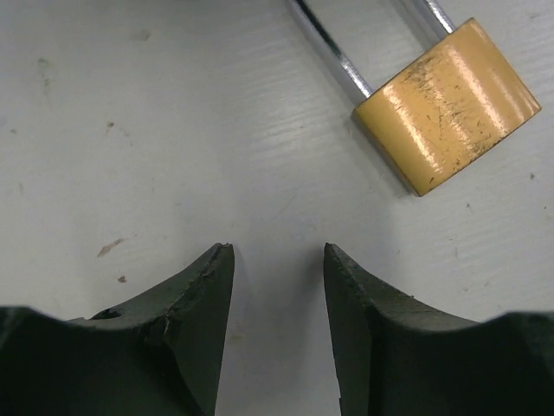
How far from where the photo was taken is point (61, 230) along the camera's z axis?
0.161 meters

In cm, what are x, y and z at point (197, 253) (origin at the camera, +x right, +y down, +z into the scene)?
(-3.7, 2.0, 15.8)

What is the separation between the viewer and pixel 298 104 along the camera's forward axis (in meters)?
0.149

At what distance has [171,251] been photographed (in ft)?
0.521

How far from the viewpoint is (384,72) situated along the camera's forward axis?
0.145 meters

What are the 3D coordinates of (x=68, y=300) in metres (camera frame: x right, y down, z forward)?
(-0.102, 0.043, 0.164)

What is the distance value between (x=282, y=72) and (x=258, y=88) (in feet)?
0.042

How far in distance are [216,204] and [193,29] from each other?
7.8 cm

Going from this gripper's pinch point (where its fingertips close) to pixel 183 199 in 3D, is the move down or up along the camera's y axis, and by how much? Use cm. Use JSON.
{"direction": "up", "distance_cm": 2.3}

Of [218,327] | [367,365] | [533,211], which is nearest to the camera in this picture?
[367,365]

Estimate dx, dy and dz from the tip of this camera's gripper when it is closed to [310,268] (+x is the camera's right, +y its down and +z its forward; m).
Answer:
(0.015, 0.008, 0.006)

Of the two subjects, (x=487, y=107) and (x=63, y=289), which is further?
(x=63, y=289)

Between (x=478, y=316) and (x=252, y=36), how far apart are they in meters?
0.161

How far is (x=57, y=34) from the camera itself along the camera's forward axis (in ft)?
0.501

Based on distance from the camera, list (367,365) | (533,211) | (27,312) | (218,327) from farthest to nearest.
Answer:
(533,211) → (218,327) → (367,365) → (27,312)

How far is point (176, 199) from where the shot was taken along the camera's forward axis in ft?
0.513

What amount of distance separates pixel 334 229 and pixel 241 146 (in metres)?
0.056

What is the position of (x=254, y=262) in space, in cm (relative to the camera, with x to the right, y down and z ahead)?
(-1.1, 2.3, 15.7)

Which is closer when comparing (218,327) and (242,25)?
(218,327)

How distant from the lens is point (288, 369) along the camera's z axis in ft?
0.526

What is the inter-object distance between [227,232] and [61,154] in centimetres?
8.6

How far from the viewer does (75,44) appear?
153mm

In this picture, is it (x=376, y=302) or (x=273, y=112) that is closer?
(x=376, y=302)

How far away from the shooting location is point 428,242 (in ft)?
0.494

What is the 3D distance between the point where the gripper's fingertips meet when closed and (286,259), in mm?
8

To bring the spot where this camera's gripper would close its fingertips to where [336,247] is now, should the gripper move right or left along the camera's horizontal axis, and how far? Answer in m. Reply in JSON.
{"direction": "right", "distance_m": 0.024}

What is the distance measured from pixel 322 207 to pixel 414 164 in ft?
0.138
